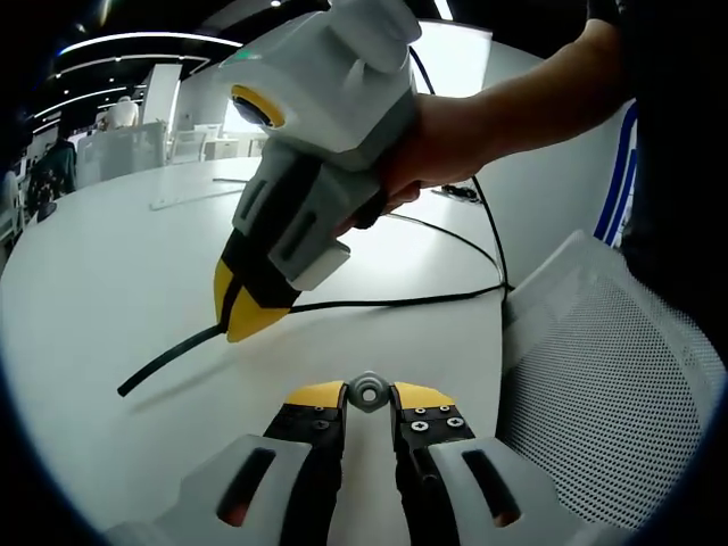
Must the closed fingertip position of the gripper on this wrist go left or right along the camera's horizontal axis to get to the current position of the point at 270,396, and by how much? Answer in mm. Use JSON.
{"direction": "left", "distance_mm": 67}

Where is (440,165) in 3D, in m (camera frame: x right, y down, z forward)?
(0.039, -0.060, 0.116)

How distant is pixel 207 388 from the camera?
0.388 feet

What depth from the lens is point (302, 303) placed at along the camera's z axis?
0.724 ft

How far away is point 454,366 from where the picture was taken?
19.5 centimetres

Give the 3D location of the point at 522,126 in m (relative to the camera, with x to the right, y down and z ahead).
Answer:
(0.096, -0.094, 0.106)

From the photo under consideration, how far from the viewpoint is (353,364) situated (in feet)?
0.573

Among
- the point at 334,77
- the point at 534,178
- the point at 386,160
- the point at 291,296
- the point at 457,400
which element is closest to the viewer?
the point at 334,77

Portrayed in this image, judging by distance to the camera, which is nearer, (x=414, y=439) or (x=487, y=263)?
(x=414, y=439)

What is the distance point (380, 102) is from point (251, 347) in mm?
173

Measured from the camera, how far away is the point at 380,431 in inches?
5.15

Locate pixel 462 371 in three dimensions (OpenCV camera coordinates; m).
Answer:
(0.084, 0.085, 0.193)

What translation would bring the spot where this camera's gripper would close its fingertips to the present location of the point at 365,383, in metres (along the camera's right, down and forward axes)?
(-0.005, 0.000, 0.006)

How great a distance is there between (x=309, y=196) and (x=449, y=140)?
78 millimetres

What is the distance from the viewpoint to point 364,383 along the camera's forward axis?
4.77 inches

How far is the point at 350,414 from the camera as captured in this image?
0.138 meters

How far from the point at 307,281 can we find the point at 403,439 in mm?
86

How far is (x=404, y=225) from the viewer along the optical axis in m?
0.521

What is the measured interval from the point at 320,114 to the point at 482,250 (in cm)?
52.7

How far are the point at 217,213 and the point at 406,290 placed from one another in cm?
33.7

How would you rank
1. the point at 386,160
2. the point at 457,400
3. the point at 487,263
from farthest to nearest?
the point at 487,263 → the point at 457,400 → the point at 386,160

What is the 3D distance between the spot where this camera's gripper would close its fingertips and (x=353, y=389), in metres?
0.013

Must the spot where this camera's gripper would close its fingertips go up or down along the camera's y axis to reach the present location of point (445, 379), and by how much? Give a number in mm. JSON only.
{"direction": "down", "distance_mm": 27}

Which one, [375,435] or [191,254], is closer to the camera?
[375,435]

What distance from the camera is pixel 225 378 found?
13.1 cm

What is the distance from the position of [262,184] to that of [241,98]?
6.4 cm

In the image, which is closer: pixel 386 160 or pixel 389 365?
pixel 386 160
